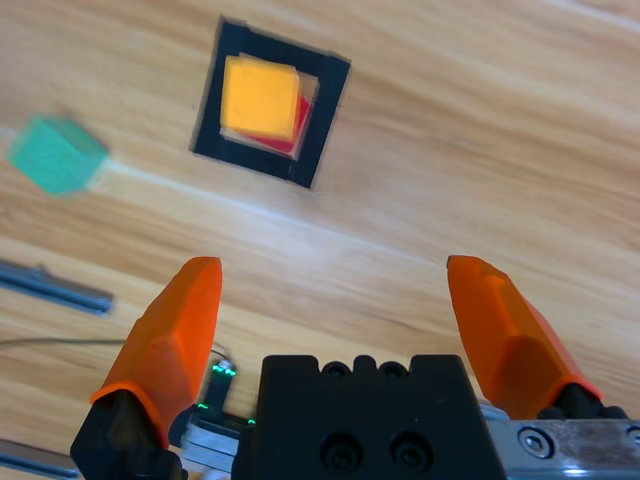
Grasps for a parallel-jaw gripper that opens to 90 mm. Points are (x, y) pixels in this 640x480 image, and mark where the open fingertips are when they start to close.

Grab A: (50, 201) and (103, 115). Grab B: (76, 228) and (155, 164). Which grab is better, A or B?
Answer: A

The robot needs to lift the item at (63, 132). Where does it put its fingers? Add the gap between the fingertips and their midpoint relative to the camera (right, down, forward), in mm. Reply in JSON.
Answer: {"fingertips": [[26, 111], [115, 197]], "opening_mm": 90, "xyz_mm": [-195, -73, 306]}

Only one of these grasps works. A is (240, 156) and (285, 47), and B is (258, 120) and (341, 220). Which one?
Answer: A

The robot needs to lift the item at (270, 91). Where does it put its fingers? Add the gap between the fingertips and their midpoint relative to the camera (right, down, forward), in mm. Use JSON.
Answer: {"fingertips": [[219, 98], [315, 112]], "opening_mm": 64, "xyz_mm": [-35, -94, 258]}

